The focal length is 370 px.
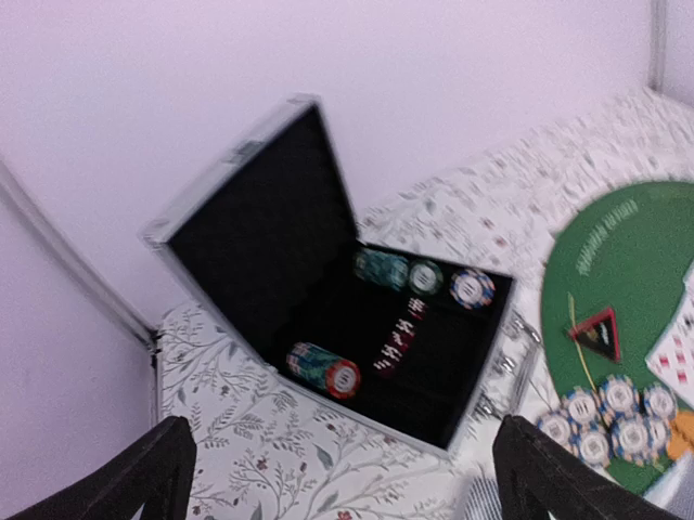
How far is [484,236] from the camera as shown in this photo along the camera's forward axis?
0.464m

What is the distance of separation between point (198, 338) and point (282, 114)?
1.115 feet

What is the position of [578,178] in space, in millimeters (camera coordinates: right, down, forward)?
(358, -117, 479)

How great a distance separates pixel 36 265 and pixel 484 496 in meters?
0.569

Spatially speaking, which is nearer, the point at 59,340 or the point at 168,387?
the point at 59,340

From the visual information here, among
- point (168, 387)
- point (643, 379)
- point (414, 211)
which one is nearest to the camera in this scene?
point (643, 379)

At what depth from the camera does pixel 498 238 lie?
1.483ft

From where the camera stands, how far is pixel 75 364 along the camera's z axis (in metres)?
0.371

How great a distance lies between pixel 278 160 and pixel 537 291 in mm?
310

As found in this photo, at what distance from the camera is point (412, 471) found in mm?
293

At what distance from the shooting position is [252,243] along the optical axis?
319 millimetres

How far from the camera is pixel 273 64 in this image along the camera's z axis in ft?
1.311

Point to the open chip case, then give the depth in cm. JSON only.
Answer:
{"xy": [248, 228], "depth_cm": 31.1}

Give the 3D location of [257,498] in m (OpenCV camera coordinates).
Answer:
(-0.087, 0.247, 0.311)

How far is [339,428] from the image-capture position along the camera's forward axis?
346mm

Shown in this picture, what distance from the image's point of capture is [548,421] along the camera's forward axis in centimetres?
27.6

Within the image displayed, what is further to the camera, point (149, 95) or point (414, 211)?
point (414, 211)

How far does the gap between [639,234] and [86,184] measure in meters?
0.719
